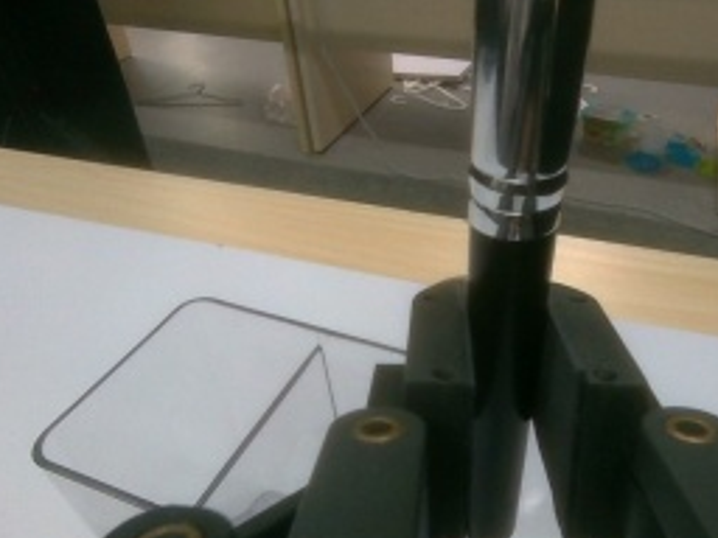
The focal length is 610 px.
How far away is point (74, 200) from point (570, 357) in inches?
19.38

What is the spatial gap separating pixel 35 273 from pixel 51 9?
1.14 meters

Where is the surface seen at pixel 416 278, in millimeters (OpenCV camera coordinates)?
(36, 6, 373)

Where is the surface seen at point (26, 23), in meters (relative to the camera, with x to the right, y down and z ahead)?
(-0.642, -0.480, 1.304)

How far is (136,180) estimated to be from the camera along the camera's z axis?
0.51 metres

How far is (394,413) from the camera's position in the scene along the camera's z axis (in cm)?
6.1

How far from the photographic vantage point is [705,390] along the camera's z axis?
0.26 m

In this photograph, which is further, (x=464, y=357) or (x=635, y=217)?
(x=635, y=217)

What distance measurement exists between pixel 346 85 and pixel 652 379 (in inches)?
69.43

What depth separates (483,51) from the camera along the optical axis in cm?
6.1

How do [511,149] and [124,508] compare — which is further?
[124,508]

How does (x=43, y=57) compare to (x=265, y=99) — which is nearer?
(x=43, y=57)

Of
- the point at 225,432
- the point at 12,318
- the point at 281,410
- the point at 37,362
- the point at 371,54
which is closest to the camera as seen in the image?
the point at 281,410

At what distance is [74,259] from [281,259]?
0.13 m

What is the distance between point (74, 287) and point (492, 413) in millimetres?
341

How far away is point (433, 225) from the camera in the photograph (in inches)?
16.44

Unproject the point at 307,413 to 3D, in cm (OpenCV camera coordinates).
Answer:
(-1.4, 4.0, 17.2)

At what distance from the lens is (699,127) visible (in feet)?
5.88

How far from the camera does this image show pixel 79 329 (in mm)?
342

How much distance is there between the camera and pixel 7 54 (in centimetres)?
130.1

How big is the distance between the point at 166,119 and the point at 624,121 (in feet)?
4.98

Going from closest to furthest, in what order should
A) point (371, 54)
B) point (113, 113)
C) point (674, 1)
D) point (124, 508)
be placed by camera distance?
point (124, 508) < point (674, 1) < point (113, 113) < point (371, 54)

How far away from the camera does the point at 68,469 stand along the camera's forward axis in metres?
0.14
